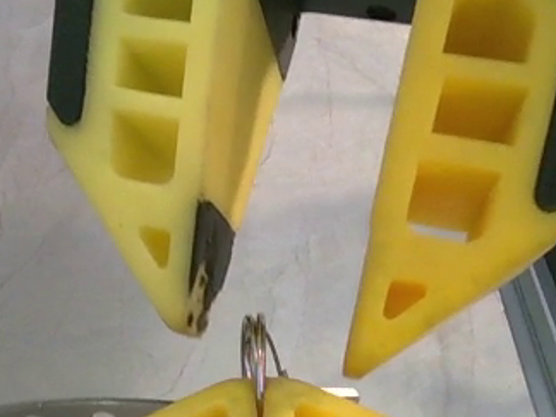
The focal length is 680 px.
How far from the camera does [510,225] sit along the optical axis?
3.45 inches

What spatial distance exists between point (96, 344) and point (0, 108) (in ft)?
0.604

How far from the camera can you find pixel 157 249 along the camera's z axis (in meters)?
0.100

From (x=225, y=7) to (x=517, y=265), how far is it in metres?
0.053

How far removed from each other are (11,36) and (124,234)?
41.3 centimetres

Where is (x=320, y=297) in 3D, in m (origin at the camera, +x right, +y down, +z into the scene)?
(0.019, 0.041, 0.316)

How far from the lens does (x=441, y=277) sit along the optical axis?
0.090 meters

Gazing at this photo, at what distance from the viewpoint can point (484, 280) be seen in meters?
0.089

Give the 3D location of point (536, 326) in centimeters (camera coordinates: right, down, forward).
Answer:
(11.9, 5.4, 31.9)

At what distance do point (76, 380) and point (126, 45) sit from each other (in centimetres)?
20.3

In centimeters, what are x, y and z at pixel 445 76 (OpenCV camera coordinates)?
(2.1, -1.7, 8.6)

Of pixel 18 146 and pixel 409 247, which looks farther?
pixel 18 146

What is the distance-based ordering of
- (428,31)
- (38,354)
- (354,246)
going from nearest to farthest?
(428,31), (38,354), (354,246)

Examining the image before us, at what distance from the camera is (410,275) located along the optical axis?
91 mm

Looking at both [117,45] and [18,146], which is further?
[18,146]

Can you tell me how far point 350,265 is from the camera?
1.094ft

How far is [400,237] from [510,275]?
0.015 metres

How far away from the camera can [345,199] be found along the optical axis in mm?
369

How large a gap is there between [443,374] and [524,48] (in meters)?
0.227

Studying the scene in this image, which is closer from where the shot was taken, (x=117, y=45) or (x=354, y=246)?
(x=117, y=45)

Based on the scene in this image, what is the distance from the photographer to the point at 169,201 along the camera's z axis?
0.097 meters

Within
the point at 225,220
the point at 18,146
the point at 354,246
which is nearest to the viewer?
the point at 225,220

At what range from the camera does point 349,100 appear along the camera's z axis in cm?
44.7
